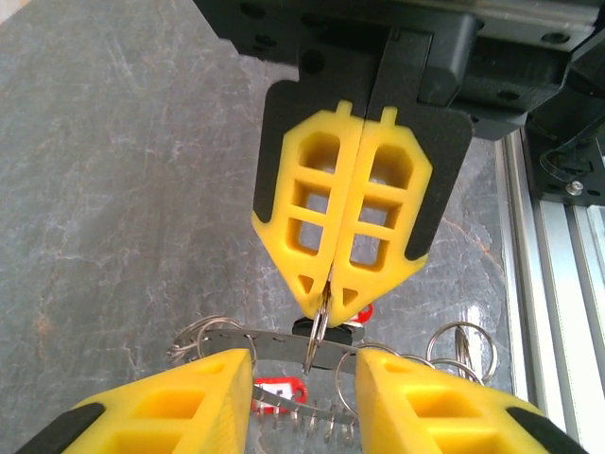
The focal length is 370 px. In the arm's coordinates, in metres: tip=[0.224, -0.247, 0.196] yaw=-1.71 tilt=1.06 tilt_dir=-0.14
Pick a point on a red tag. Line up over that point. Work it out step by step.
Red tag: at (290, 388)
Where the gripper would land: (303, 440)
Error right in the picture ≈ -0.009 m
Error up in the picture ≈ 0.033 m
Picture right, in the arm's axes = (cos(yaw), sin(yaw)) = (cos(-1.71), sin(-1.71)) = (-0.139, -0.990)
Picture up, in the arm's axes = (-sin(yaw), cos(yaw)) = (0.990, -0.139)
Move = error right × picture right + error up × picture up = -0.009 × (-0.139, -0.990) + 0.033 × (0.990, -0.139) = (0.034, 0.004) m
Goal = tip + move = (0.224, -0.247) + (0.034, 0.004) = (0.258, -0.243) m
Distance to move = √(0.034² + 0.004²) = 0.034 m
Lined up already (within 0.02 m)? 0.034 ≥ 0.02, so no
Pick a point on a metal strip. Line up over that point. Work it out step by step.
Metal strip: at (574, 350)
Where the gripper would land: (303, 440)
Error right in the picture ≈ 0.204 m
Error up in the picture ≈ 0.060 m
Picture right, in the arm's axes = (cos(yaw), sin(yaw)) = (cos(-1.71), sin(-1.71)) = (-0.139, -0.990)
Picture up, in the arm's axes = (-sin(yaw), cos(yaw)) = (0.990, -0.139)
Move = error right × picture right + error up × picture up = 0.204 × (-0.139, -0.990) + 0.060 × (0.990, -0.139) = (0.031, -0.210) m
Goal = tip + move = (0.224, -0.247) + (0.031, -0.210) = (0.255, -0.457) m
Distance to move = √(0.031² + (-0.210)²) = 0.212 m
Lined up already (within 0.02 m)? 0.212 ≥ 0.02, so no
